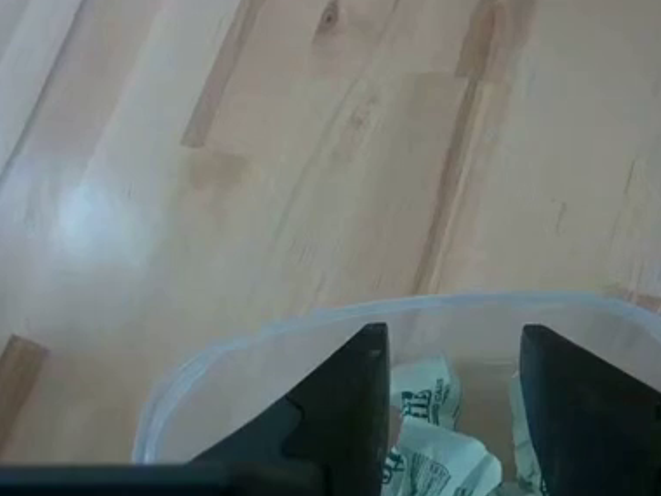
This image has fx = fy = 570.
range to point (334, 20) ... 23.5 centimeters
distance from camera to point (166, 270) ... 23.1 centimeters
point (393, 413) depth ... 17.3 centimeters
